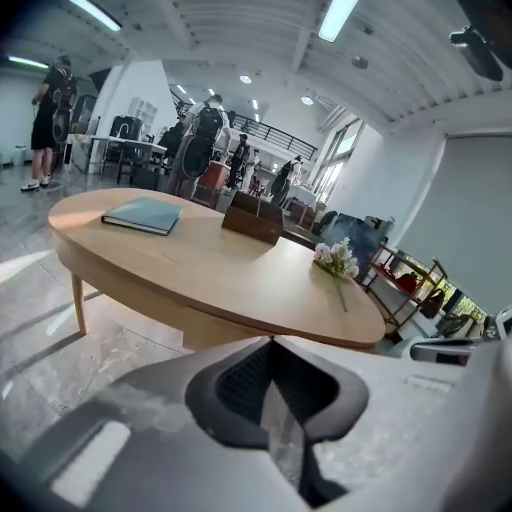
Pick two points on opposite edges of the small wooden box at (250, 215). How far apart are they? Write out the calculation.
True size ≈ 18.1 cm
Edge pixels: (228, 208), (283, 227)
Size in the image = sqrt((283 - 228)^2 + (227 - 208)^2) = 58 px
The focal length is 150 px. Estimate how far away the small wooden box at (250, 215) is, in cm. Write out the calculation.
Depth = focal length * true size / size in the image = 150 * 18.1 / 58 = 46.8 cm
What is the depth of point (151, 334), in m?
0.457
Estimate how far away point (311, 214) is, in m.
3.271
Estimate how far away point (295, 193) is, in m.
3.018
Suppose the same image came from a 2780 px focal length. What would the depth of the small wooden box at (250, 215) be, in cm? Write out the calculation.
Depth = focal length * true size / size in the image = 2780 * 18.1 / 58 = 867.6 cm
